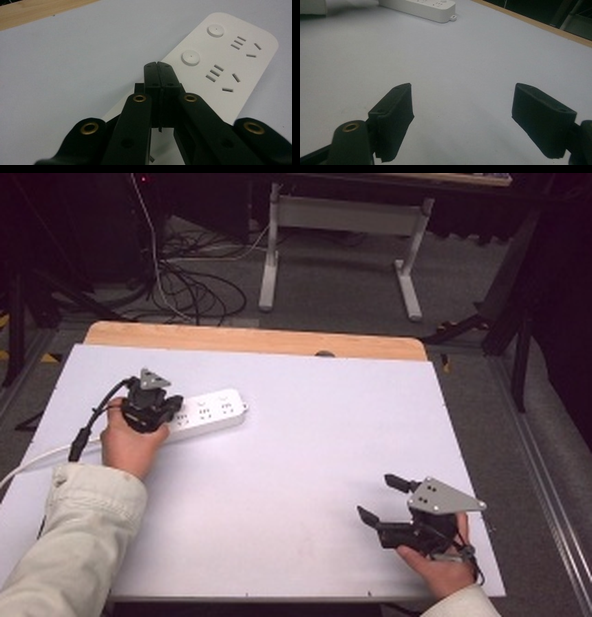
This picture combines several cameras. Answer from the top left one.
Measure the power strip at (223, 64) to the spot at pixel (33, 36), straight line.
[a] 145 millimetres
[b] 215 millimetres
[b] 215 millimetres
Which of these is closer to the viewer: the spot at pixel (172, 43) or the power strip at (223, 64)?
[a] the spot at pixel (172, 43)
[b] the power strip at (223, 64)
[b] the power strip at (223, 64)
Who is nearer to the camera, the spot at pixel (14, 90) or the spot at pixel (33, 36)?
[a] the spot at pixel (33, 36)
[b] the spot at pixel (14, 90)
[b] the spot at pixel (14, 90)
